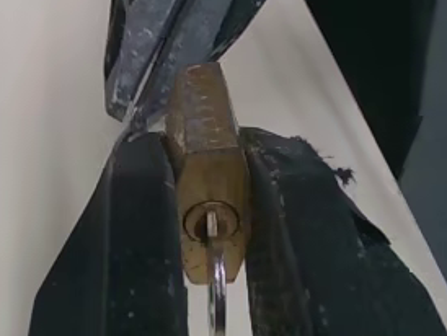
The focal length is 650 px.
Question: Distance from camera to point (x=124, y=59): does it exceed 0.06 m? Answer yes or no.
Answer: Yes.

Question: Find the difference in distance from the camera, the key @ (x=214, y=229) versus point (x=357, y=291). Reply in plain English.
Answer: My estimate is 0.025 m.

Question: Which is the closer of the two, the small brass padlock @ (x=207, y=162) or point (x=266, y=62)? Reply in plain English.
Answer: That would be the small brass padlock @ (x=207, y=162).

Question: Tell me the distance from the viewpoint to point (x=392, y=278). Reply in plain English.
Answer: Somewhere near 0.070 m.

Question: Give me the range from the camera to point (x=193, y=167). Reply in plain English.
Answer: The depth is 0.085 m.

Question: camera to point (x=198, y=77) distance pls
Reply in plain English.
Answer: About 0.105 m.

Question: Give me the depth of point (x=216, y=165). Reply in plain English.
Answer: Estimated at 0.086 m.

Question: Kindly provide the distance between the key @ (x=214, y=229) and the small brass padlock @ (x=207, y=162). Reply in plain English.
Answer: About 0.011 m, straight-line.

